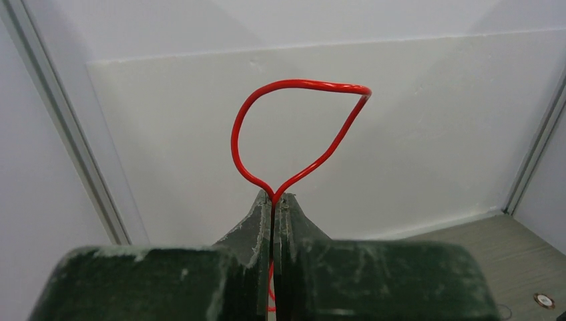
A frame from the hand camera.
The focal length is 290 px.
the depth at pixel (145,225)? Use millimeters. Format: JSON
Answer:
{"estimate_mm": 699}
Camera distance of pixel (202,179)? Use millimeters. Format: JSON
Answer:
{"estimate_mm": 674}
Please determine whether pixel (455,142) is closer to the camera than pixel (59,162). Format: JSON
Answer:
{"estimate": false}
What's nearer the camera in this picture, pixel (409,61) or pixel (13,91)? Format: JSON
Answer:
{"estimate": "pixel (13,91)"}
What's the z-distance of pixel (484,237) from the camera? Use millimeters. Format: JSON
Answer:
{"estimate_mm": 884}
